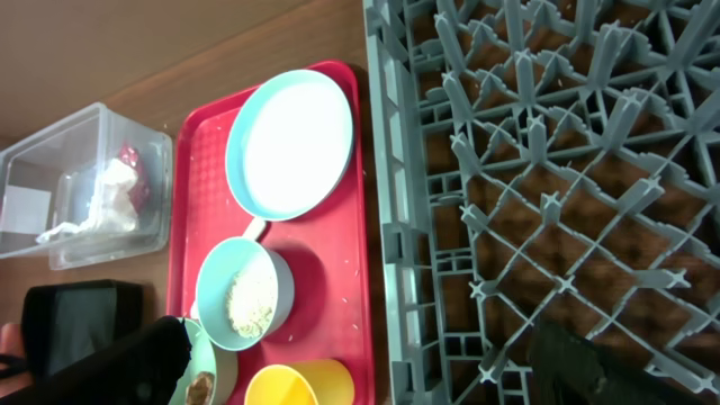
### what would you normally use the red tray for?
carrying or holding dishes and food

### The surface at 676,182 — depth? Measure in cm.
25.9 centimetres

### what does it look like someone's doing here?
it looks like dishes are being moved between a tray and a rack.

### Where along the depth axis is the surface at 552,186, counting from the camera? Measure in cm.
30.5 centimetres

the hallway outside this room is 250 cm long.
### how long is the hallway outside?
the hallway is 250 cm long.

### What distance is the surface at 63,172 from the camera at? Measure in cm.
68.1 centimetres

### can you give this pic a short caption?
kitchen items beside a grey rack

